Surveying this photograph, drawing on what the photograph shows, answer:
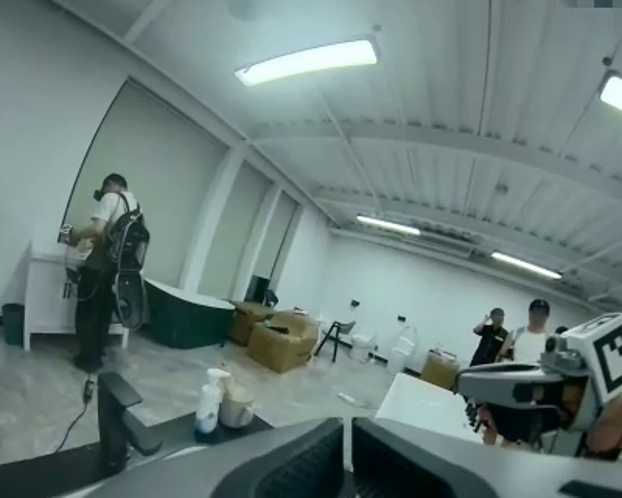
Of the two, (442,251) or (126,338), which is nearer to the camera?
(126,338)

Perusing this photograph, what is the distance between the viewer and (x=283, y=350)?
2.62 metres

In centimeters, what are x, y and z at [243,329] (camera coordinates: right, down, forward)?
(-95.9, 107.7, 309.9)

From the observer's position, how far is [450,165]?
237.6 cm

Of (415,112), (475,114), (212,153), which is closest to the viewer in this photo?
(475,114)

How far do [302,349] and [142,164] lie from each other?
296.4 centimetres

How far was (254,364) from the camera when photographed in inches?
102.65

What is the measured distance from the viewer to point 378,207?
3.81 meters

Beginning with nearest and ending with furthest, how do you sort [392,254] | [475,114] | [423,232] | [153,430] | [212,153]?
[153,430], [475,114], [212,153], [423,232], [392,254]

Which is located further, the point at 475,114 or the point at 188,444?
the point at 475,114

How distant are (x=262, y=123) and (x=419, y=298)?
4.00 metres

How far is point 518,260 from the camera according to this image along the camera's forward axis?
9.257 ft

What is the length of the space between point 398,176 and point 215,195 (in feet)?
8.07

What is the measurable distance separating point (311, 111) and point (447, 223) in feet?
8.05

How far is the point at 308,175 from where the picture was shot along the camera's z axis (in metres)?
4.13

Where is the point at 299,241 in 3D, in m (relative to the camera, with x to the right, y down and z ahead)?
(-0.231, -0.142, 4.719)

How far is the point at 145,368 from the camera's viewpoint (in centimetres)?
175.7

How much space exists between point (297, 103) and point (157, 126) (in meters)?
1.59

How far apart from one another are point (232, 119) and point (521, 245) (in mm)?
4263

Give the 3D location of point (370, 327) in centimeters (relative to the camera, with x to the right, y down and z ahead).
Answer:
(122.5, 160.4, 452.8)

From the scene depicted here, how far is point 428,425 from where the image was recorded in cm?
111.2

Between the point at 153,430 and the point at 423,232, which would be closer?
the point at 153,430

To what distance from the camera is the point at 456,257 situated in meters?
3.99
